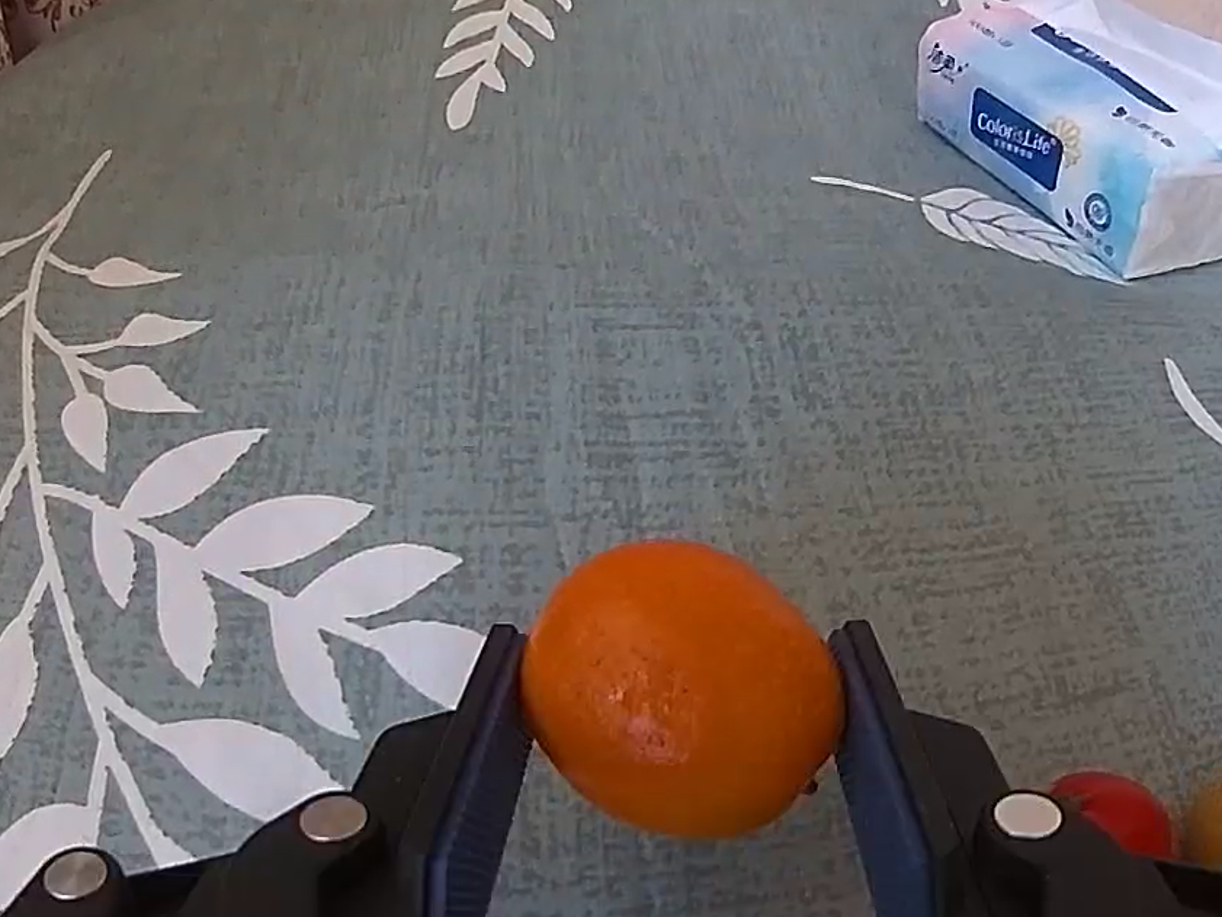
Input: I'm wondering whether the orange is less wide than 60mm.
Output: yes
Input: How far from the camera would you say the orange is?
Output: 99mm
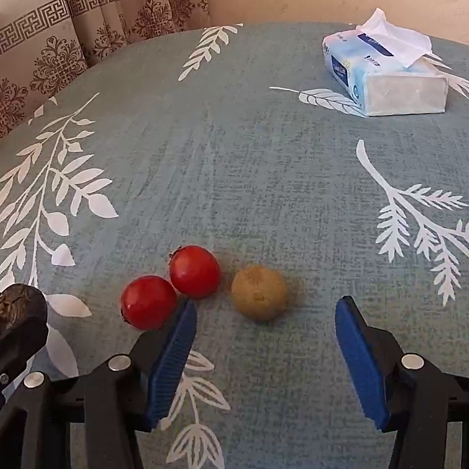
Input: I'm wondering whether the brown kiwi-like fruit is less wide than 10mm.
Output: no
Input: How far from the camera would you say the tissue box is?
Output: 221mm
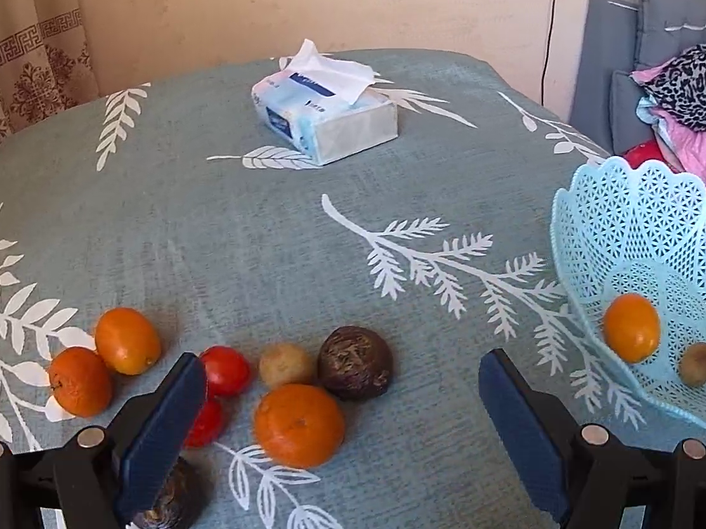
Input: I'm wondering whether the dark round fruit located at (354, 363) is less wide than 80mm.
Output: yes
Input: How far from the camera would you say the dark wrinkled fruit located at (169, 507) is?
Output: 130mm
